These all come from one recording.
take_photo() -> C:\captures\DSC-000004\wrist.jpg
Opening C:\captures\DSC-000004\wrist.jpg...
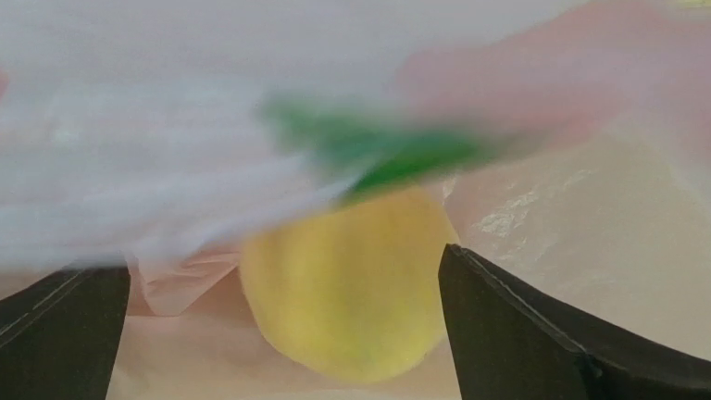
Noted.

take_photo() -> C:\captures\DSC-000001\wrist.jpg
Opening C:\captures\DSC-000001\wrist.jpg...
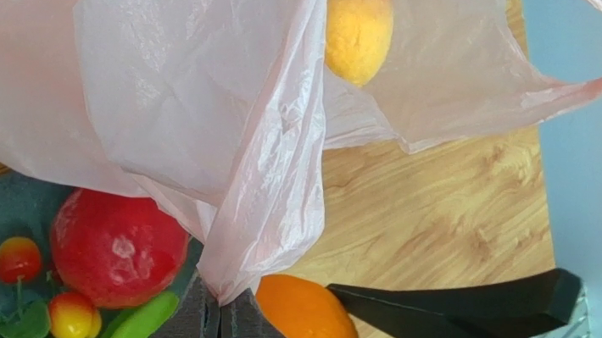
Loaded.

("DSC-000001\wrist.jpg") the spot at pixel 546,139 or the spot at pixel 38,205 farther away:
The spot at pixel 546,139
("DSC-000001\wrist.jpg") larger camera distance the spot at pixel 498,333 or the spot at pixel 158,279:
The spot at pixel 158,279
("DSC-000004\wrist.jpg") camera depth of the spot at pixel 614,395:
7.3 centimeters
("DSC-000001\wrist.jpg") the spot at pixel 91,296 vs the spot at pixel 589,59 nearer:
The spot at pixel 91,296
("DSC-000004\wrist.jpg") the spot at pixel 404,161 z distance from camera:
25.8 centimeters
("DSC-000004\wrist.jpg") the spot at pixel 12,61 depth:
24.9 centimeters
